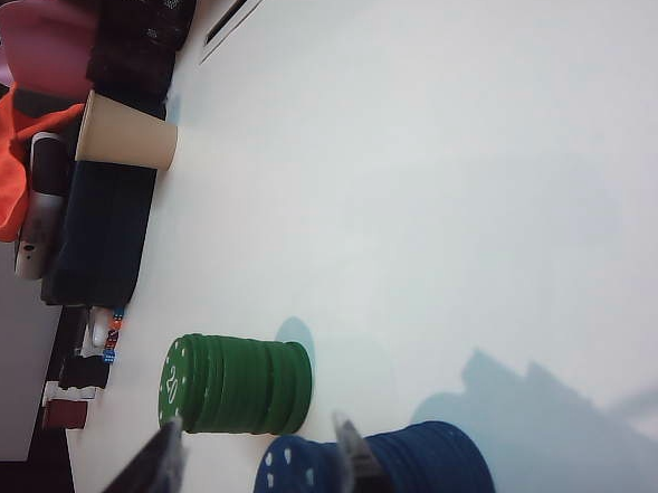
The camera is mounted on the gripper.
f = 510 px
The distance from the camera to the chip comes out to 0.119m.
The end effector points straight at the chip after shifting 0.005m to the right and 0.030m down.
